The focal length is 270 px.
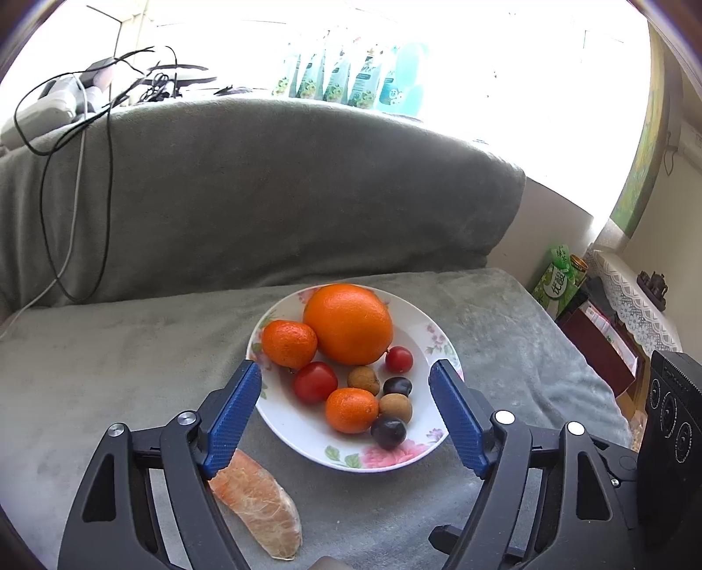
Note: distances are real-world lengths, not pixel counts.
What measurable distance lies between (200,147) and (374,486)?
30.3cm

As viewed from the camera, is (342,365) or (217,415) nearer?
(217,415)

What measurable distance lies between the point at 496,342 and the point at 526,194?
0.318 m

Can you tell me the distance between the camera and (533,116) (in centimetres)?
109.9

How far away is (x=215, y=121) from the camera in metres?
0.175

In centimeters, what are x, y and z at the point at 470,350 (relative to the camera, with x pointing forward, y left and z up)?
(27.8, -14.0, -6.6)

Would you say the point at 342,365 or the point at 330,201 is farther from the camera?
the point at 330,201

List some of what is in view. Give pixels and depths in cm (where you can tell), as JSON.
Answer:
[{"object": "lace-covered side table", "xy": [628, 298]}, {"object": "flowered white plate", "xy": [307, 443], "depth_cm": 15.2}, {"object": "grey sofa backrest", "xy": [263, 189], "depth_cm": 23.9}, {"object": "peeled citrus segment", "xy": [259, 509], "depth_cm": 11.5}]

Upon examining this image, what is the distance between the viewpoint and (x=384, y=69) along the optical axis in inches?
18.87

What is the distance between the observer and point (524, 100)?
3.316 feet

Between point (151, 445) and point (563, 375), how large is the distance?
41.9cm

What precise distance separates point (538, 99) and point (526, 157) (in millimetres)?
427

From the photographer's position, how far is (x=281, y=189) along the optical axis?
0.247 metres

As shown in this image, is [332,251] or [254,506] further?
[332,251]

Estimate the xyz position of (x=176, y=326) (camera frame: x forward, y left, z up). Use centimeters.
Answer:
(21.9, 16.1, -3.3)

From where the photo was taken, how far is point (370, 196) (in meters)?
0.291

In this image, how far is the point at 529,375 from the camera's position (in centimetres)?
25.9

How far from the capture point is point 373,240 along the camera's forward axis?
337 mm
